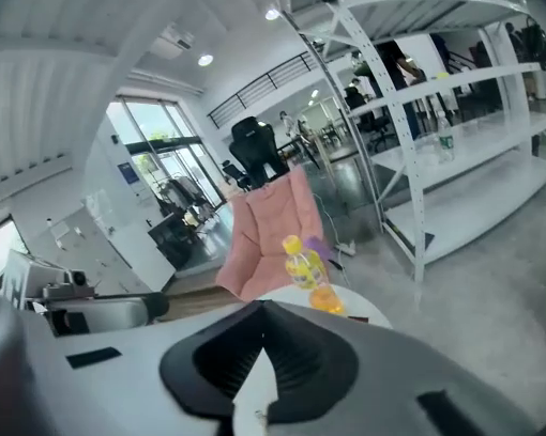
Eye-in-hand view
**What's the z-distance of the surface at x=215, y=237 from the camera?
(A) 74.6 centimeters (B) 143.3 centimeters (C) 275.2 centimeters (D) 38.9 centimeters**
C

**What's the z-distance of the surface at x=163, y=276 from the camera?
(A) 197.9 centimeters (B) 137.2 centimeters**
A

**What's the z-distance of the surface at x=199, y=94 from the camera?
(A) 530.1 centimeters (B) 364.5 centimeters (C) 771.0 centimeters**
A

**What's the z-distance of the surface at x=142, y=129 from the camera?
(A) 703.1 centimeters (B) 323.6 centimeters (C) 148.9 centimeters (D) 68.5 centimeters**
B

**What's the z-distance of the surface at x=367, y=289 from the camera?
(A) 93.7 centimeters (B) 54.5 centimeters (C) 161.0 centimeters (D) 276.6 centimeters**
A

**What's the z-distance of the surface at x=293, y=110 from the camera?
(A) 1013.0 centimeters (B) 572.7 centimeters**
B

